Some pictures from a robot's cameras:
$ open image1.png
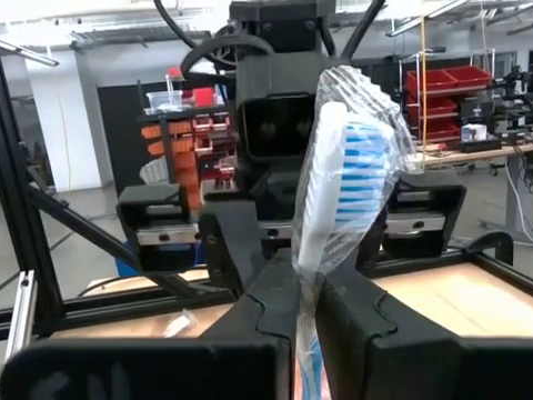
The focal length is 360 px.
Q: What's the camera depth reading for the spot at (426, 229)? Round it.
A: 0.2 m
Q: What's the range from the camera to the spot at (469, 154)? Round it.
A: 2.3 m
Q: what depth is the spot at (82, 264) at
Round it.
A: 3.1 m
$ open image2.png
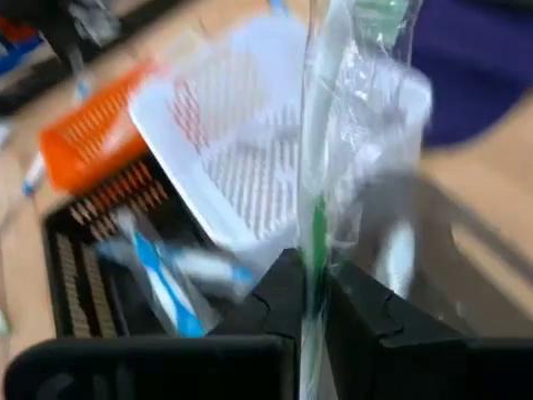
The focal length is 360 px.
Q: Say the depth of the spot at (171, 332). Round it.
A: 0.2 m
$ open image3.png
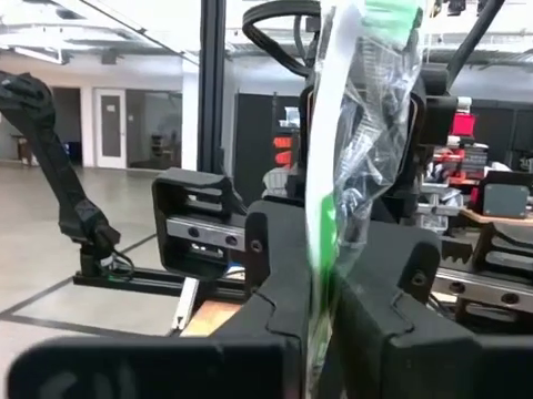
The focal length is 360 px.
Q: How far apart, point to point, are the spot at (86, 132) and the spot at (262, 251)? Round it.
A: 5.7 m
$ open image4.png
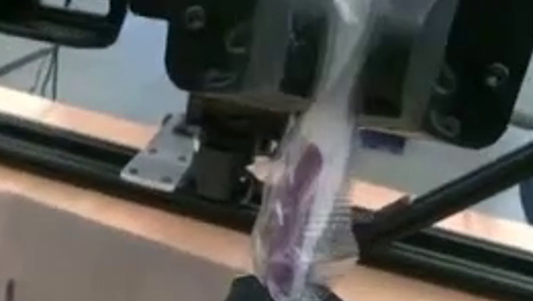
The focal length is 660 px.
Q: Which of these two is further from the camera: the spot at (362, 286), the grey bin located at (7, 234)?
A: the spot at (362, 286)
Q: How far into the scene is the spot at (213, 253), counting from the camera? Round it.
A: 0.5 m
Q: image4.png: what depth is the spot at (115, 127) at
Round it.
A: 0.7 m
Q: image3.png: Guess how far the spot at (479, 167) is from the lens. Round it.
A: 2.1 m
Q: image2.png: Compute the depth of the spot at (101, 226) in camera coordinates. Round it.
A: 0.3 m
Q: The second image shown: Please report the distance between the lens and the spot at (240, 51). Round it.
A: 0.3 m
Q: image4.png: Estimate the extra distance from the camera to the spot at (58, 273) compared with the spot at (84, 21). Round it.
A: 0.2 m
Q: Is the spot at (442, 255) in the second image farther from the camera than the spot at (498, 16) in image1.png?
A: nope
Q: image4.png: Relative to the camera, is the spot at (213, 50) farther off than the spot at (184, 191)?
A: nope
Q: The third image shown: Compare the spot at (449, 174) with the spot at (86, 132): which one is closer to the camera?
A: the spot at (449, 174)
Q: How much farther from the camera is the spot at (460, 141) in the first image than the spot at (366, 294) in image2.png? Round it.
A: 2.4 m
